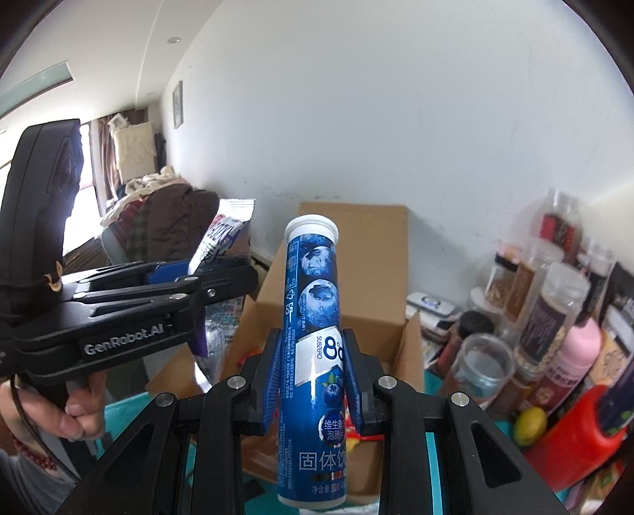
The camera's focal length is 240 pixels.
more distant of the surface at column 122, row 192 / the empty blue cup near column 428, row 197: not in frame
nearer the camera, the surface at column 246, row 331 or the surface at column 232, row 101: the surface at column 246, row 331
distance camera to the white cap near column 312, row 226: 0.136 m
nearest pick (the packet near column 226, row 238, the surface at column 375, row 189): the packet near column 226, row 238
